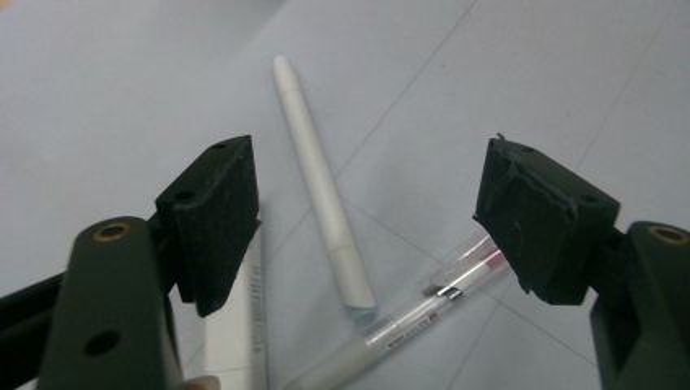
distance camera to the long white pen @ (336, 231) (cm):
16
